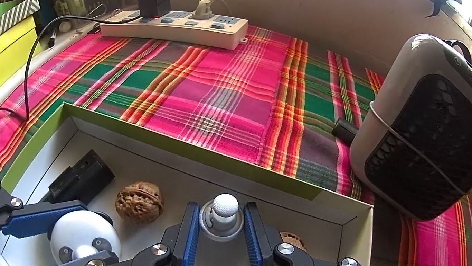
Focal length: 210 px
[request] Toward the plaid cloth at pixel (265,103) in the image: is the white round cap at pixel (225,204) moved up or down?
[reply] up
[request] Suppose the white round cap at pixel (225,204) doesn't move. Would the plaid cloth at pixel (265,103) have to travel farther from the camera or closer to the camera to reach it?
[reply] closer
